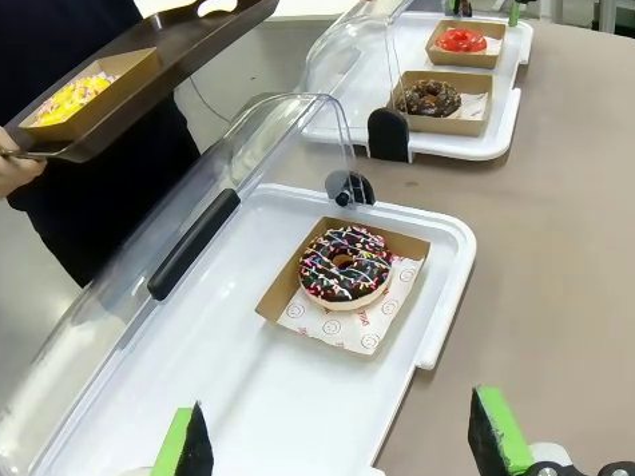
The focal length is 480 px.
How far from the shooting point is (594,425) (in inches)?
13.72

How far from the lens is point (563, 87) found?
692 millimetres

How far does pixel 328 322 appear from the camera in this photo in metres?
0.453

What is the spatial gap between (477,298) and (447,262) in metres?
0.048

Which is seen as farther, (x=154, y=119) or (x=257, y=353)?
(x=154, y=119)

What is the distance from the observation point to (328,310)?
462 millimetres

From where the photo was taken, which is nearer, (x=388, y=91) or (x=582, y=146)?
(x=582, y=146)

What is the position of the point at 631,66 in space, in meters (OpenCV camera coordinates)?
(0.569, -0.320, 0.713)

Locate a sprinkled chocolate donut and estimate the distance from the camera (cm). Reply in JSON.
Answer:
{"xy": [345, 265], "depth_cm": 47.5}

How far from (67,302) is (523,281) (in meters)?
1.880

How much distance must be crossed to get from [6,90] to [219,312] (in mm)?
417

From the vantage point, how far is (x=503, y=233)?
514 mm

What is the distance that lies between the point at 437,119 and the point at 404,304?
0.291 m

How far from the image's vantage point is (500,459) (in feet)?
0.324

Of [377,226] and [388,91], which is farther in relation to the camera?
[388,91]

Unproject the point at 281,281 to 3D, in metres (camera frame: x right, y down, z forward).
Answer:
(-0.036, 0.043, 0.483)

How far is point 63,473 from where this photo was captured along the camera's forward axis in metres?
0.402

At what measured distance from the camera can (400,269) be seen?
478mm
